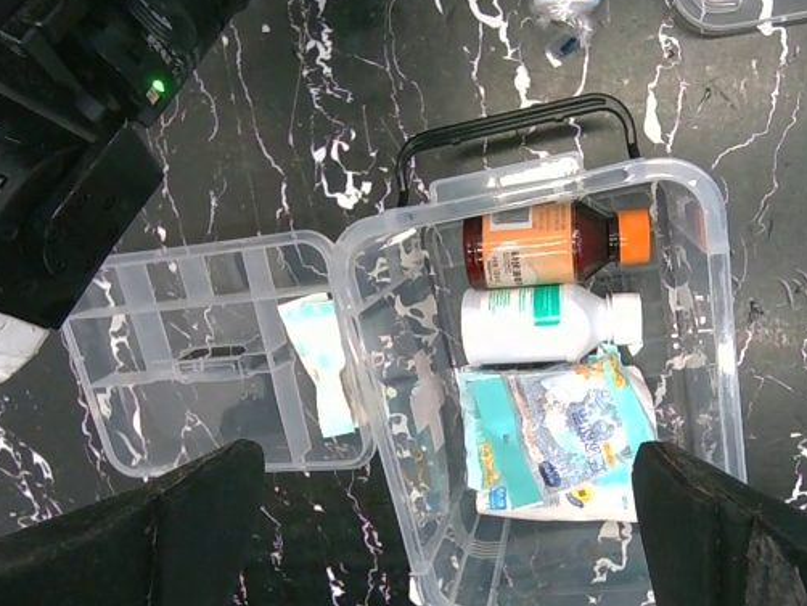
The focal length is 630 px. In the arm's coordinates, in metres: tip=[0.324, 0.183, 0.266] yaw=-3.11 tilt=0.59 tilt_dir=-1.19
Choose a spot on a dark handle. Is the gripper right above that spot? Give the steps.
Dark handle: at (457, 132)
Spot straight below the gripper: (543, 288)
Error right in the image ≈ -0.038 m
Error up in the image ≈ 0.078 m
Image right, in the arm's axes = (cos(yaw), sin(yaw)) = (cos(-3.11), sin(-3.11)) = (-1.000, -0.032)
Image up, in the arm's axes = (-sin(yaw), cos(yaw)) = (0.032, -1.000)
Move = error right * image right + error up * image up = -0.038 * (-1.000, -0.032) + 0.078 * (0.032, -1.000) = (0.040, -0.077) m
Goal = tip + move = (0.324, 0.183) + (0.040, -0.077) = (0.364, 0.106) m
Distance to move = sqrt(0.040^2 + (-0.077)^2) = 0.087 m
Lined up (within 0.02 m)? 0.087 >= 0.02, so no
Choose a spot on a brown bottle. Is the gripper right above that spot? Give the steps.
Brown bottle: at (550, 241)
Spot straight below the gripper: (543, 288)
Error right in the image ≈ 0.004 m
Error up in the image ≈ 0.026 m
Image right, in the arm's axes = (cos(yaw), sin(yaw)) = (cos(-3.11), sin(-3.11)) = (-1.000, -0.032)
Image up, in the arm's axes = (-sin(yaw), cos(yaw)) = (0.032, -1.000)
Move = error right * image right + error up * image up = 0.004 * (-1.000, -0.032) + 0.026 * (0.032, -1.000) = (-0.003, -0.026) m
Goal = tip + move = (0.324, 0.183) + (-0.003, -0.026) = (0.321, 0.157) m
Distance to move = sqrt((-0.003)^2 + (-0.026)^2) = 0.026 m
Lined up (within 0.02 m)? 0.026 >= 0.02, so no
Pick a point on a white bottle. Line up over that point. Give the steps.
White bottle: at (539, 325)
Spot straight below the gripper: (543, 288)
Error right in the image ≈ -0.001 m
Error up in the image ≈ -0.019 m
Image right, in the arm's axes = (cos(yaw), sin(yaw)) = (cos(-3.11), sin(-3.11)) = (-1.000, -0.032)
Image up, in the arm's axes = (-sin(yaw), cos(yaw)) = (0.032, -1.000)
Move = error right * image right + error up * image up = -0.001 * (-1.000, -0.032) + (-0.019) * (0.032, -1.000) = (0.000, 0.019) m
Goal = tip + move = (0.324, 0.183) + (0.000, 0.019) = (0.324, 0.202) m
Distance to move = sqrt(0.000^2 + 0.019^2) = 0.019 m
Lined up before moving (within 0.02 m)? 0.019 < 0.02, so yes
